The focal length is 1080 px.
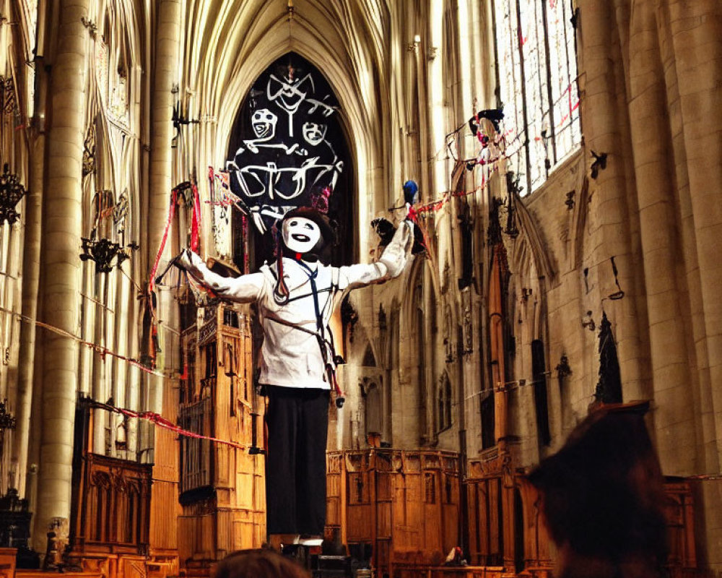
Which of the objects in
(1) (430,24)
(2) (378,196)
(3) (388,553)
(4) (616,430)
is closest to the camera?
(4) (616,430)

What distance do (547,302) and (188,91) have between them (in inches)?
560

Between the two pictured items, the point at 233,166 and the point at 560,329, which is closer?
the point at 560,329

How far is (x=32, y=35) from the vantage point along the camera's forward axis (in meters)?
16.7

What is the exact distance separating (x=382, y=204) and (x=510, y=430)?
1312cm

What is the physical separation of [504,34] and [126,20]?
306 inches

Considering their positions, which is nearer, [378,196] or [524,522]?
[524,522]

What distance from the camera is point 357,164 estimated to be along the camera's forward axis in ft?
103

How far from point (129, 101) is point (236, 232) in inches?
429

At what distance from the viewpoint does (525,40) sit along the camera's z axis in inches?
768

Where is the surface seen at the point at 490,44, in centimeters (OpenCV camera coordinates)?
(256, -484, 2133)

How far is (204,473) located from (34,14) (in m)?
9.15

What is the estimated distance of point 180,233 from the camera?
23.6 meters

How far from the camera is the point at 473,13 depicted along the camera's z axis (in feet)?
72.3

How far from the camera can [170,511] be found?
1934cm

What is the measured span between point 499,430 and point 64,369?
6851mm

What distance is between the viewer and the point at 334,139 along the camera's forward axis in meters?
33.8

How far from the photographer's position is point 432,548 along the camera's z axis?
1859 centimetres

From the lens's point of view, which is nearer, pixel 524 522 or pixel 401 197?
pixel 524 522

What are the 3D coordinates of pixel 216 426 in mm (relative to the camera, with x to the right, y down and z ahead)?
(-2834, 2706, 21203)

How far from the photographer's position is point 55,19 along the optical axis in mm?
16109

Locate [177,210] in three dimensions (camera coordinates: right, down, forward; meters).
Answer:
(-3.88, -1.66, 22.84)

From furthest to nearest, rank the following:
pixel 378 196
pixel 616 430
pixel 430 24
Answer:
pixel 378 196 → pixel 430 24 → pixel 616 430
